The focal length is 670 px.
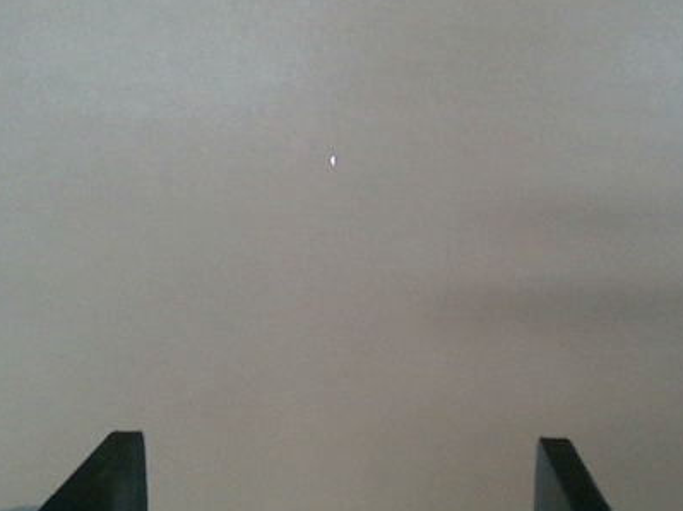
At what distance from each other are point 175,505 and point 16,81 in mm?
442

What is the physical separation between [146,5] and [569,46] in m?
0.383

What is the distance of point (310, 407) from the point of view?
2.184 feet

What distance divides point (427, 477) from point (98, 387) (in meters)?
0.339

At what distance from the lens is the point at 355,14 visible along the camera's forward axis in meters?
0.584

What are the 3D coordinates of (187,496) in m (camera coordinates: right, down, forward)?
(-0.155, 0.244, 0.695)

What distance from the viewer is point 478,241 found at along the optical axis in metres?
0.620

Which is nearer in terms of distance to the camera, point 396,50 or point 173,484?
point 396,50

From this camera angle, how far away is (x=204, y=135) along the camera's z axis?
61.7cm

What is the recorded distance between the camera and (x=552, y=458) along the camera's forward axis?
14.1cm

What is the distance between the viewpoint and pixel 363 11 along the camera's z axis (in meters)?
0.584

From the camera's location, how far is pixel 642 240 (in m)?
0.609

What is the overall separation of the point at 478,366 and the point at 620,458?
175mm

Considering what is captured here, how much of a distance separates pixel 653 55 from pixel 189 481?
60.8 centimetres

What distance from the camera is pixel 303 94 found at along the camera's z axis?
603 mm

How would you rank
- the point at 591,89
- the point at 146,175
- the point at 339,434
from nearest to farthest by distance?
the point at 591,89 → the point at 146,175 → the point at 339,434

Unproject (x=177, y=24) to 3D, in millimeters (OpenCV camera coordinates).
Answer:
(-148, -209, 597)

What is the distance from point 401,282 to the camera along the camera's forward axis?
0.634 m

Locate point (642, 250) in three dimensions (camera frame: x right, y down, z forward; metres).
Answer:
(0.286, -0.005, 0.611)

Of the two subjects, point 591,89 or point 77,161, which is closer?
point 591,89

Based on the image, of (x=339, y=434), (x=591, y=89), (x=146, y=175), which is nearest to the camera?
(x=591, y=89)

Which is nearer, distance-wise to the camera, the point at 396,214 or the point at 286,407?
the point at 396,214

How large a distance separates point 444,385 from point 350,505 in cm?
15.9
